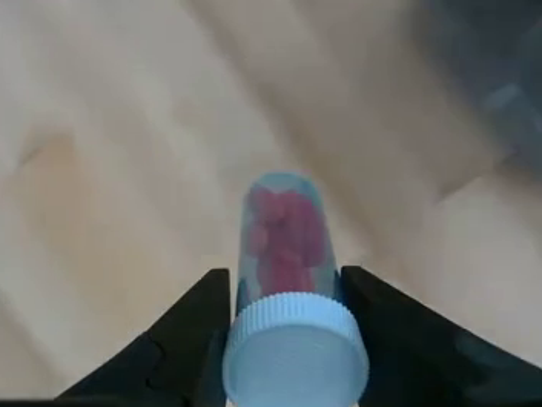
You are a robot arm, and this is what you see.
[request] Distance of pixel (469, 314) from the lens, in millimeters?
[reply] around 243 mm
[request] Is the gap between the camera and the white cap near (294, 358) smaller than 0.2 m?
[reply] yes
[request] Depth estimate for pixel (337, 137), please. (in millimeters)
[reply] around 240 mm
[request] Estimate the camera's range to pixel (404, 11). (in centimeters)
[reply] around 23.0 cm
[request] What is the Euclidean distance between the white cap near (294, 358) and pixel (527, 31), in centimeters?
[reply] around 20.6 cm
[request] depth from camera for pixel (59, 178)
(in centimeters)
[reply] around 26.1 cm
